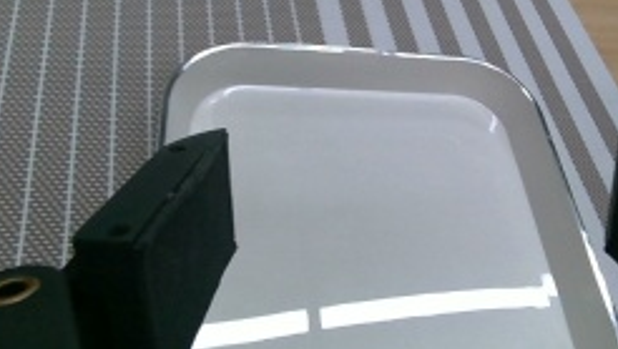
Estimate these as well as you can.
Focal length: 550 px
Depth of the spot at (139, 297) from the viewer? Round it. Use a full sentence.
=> In this image, the depth of the spot at (139, 297) is roughly 7 cm.
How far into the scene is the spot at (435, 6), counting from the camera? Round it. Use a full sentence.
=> From the viewpoint of this photo, the spot at (435, 6) is 27 cm away.
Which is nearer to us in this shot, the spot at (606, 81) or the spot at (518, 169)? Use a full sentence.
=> When the spot at (606, 81) and the spot at (518, 169) are compared by distance to the camera, the closer is the spot at (518, 169).
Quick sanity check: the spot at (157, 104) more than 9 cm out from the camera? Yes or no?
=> yes
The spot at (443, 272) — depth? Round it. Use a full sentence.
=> The camera depth at the spot at (443, 272) is 20 cm.
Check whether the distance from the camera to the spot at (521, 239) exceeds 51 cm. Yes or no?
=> no
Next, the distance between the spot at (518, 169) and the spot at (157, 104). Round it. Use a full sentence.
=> A straight line from the spot at (518, 169) to the spot at (157, 104) would be 15 cm long.
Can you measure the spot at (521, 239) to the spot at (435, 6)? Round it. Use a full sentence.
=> The distance separating the spot at (521, 239) and the spot at (435, 6) is roughly 13 cm.
